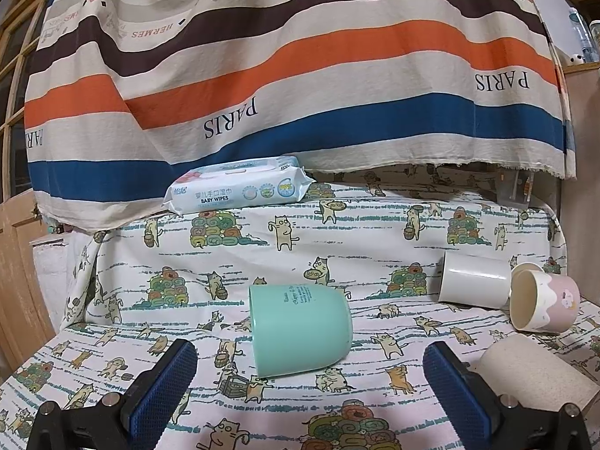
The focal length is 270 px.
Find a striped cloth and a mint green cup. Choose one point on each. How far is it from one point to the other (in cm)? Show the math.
Striped cloth: pixel (159, 74), depth ≈ 30.4 cm
Mint green cup: pixel (300, 326), depth ≈ 22.4 cm
Offset in the image plane ≈ 42.5 cm
Depth offset = 30.4 - 22.4 = 8.0 cm
Straight-line distance = √(offset in the image plane² + depth offset²) = √(42.5² + 8.0²) = 43.2 cm
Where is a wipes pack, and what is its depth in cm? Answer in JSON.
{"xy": [274, 179], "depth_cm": 35.5}
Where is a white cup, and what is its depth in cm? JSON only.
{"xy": [473, 280], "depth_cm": 33.9}
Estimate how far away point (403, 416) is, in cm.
19.3
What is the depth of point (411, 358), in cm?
26.8
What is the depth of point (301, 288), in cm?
24.9
